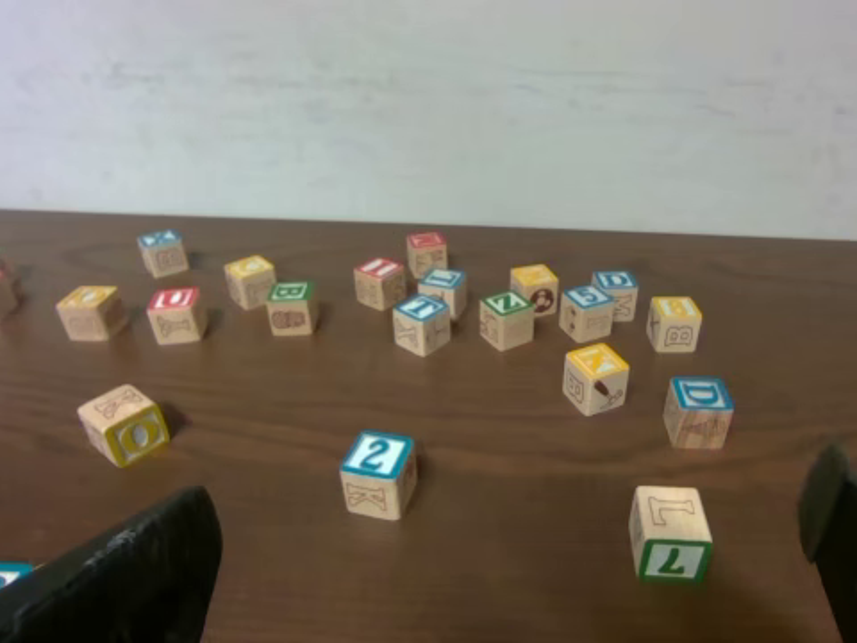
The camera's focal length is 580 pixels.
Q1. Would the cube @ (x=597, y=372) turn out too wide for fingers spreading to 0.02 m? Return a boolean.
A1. True

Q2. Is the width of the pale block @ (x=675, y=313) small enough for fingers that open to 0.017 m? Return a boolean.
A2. False

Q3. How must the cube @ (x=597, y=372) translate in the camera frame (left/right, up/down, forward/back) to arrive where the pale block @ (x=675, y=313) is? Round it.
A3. 0.07 m right; 0.04 m up; 0.06 m forward.

